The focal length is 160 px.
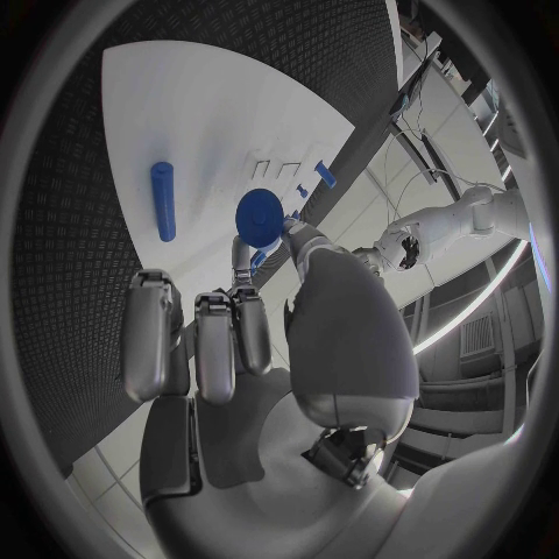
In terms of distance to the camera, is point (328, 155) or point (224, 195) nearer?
point (224, 195)

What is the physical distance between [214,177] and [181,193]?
0.03 metres

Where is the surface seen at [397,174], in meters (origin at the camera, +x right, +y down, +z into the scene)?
(1.039, -0.708, 0.961)

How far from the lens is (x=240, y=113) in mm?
89

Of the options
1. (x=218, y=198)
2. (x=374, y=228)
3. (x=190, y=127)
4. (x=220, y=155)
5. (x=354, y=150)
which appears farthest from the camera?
(x=374, y=228)

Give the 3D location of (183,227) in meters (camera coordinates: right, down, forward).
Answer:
(-0.087, -0.039, 0.130)

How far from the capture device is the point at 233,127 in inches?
3.74

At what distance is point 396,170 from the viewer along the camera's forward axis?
0.95 metres

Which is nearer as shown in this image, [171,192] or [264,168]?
[171,192]

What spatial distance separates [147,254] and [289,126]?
17.3 cm

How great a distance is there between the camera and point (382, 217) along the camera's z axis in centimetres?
119.3

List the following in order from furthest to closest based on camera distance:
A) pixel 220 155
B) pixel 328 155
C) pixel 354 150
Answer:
pixel 354 150 > pixel 328 155 > pixel 220 155

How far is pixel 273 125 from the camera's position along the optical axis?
0.394 ft

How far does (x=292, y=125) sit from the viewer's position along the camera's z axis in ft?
0.45

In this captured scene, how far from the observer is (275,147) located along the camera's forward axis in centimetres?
14.7

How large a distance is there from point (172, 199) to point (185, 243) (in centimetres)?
7.0

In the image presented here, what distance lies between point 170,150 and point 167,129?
0.01 meters

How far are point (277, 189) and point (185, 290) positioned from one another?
0.18 m

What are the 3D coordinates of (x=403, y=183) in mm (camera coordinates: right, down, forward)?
(1085, -642, 954)

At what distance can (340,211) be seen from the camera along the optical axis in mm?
1376

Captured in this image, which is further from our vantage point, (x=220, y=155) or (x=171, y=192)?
(x=220, y=155)

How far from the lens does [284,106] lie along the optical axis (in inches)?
4.34

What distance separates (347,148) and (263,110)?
369 millimetres
